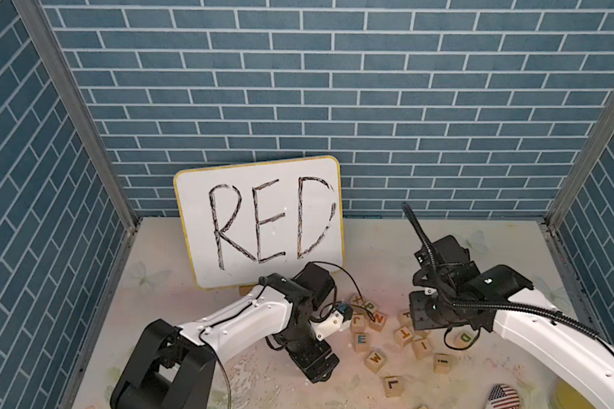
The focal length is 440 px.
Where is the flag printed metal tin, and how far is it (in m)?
(503, 403), 0.876 m
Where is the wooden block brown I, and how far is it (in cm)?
(421, 347), 96.0 cm
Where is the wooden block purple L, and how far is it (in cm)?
(393, 386), 89.7 cm
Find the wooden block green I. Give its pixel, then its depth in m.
(443, 361), 0.937 m
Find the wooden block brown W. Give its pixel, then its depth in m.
(375, 359), 0.937 m
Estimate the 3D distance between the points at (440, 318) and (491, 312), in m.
0.141
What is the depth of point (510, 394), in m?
0.895
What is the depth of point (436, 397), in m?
0.918
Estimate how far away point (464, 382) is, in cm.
93.9
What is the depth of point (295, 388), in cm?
92.7
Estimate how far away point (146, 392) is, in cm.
50.4
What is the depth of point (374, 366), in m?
0.933
